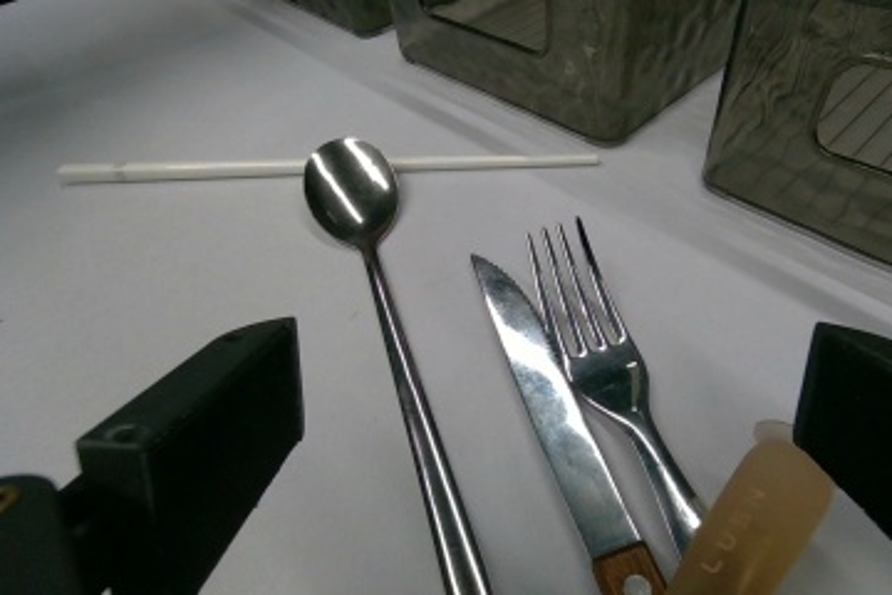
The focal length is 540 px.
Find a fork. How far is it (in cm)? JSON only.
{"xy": [600, 358], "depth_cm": 15.9}
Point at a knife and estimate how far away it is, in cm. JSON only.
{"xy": [625, 571], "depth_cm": 11.7}
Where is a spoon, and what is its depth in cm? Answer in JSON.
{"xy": [348, 174], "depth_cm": 21.1}
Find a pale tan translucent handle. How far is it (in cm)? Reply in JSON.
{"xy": [761, 521], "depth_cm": 10.6}
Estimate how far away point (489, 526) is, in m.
0.132
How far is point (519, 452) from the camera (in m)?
0.144
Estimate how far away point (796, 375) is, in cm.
15.1
